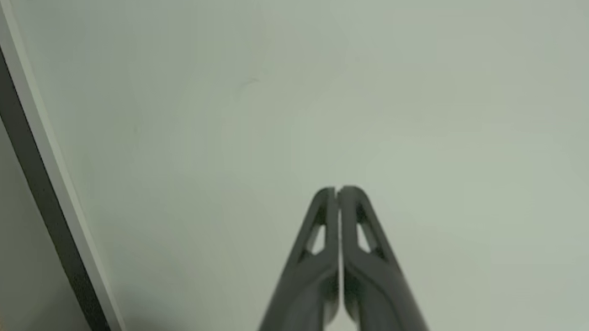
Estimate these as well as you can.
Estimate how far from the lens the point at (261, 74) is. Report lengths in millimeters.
568 millimeters
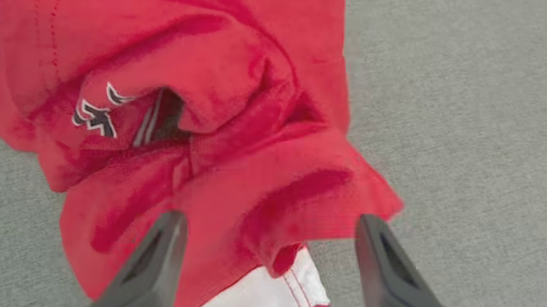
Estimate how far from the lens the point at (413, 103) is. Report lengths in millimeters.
284 millimeters
